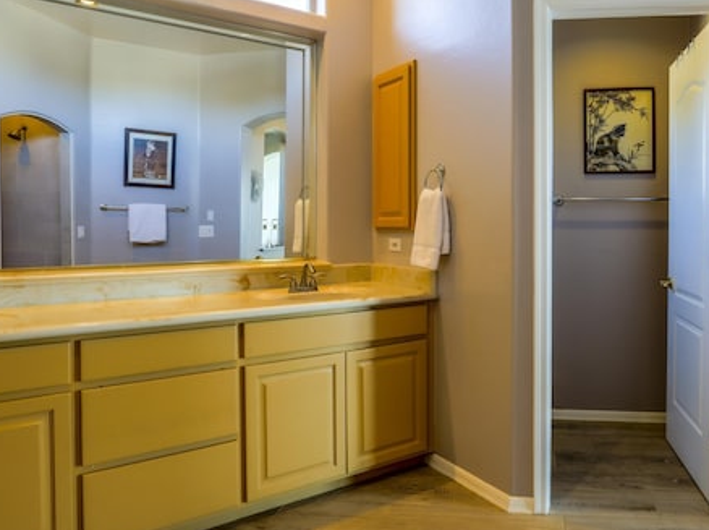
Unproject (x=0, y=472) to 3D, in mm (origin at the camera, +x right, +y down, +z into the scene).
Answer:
(-1079, 628, 1725)

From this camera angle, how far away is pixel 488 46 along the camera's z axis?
2251 mm

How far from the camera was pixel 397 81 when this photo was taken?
2.78 meters

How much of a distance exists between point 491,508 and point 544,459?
0.31 m

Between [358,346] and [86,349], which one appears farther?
[358,346]

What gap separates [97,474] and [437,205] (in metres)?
1.68

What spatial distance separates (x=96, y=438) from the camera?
1870 mm

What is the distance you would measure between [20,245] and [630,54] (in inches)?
133

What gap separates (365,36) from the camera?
296 cm

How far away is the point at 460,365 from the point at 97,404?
1.51 metres

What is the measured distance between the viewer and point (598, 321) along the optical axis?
10.9 ft

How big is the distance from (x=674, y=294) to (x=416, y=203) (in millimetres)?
1386

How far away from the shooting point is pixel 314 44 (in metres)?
2.88

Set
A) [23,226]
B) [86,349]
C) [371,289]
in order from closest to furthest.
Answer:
[86,349], [23,226], [371,289]

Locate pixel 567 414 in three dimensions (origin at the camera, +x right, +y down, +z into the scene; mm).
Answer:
(1321, 916, 3399)

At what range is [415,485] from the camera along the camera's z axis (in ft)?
8.39

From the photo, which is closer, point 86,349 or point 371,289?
point 86,349

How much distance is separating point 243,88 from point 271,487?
1.85m

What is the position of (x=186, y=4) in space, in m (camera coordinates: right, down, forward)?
(-0.77, -1.21, 2.45)

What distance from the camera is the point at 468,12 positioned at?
2337 mm

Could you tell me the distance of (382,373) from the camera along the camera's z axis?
2.53 m

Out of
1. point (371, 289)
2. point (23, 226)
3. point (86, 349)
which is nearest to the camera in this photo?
point (86, 349)
